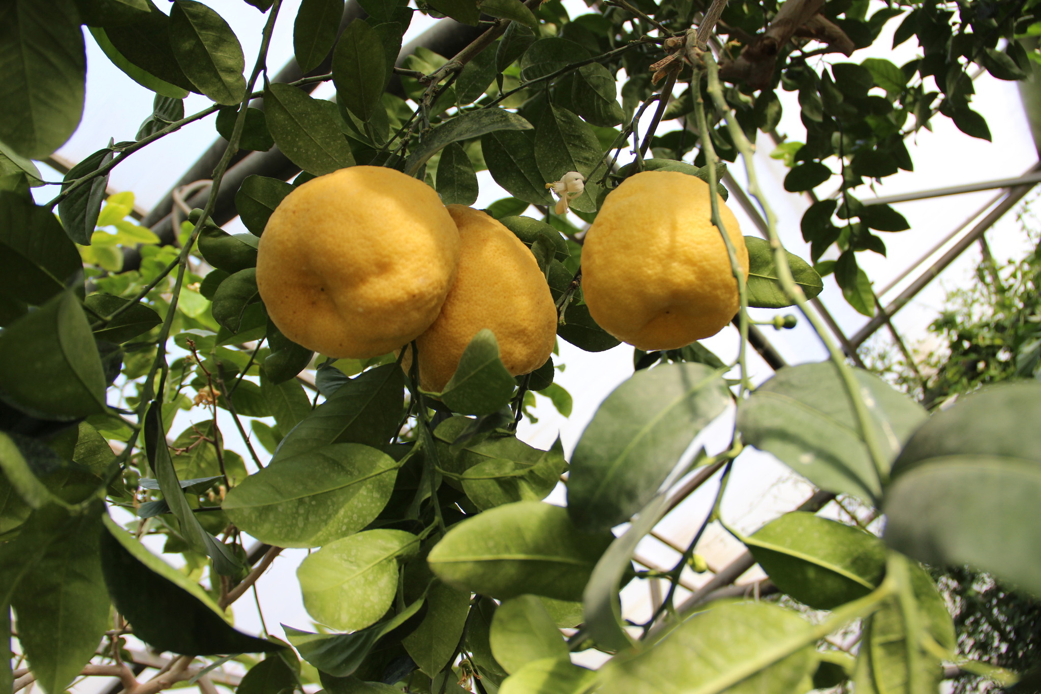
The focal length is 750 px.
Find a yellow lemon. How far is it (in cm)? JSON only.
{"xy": [357, 262], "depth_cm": 37.4}
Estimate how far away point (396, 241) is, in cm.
37.8
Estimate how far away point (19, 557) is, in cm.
29.3
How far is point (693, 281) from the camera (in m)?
0.38
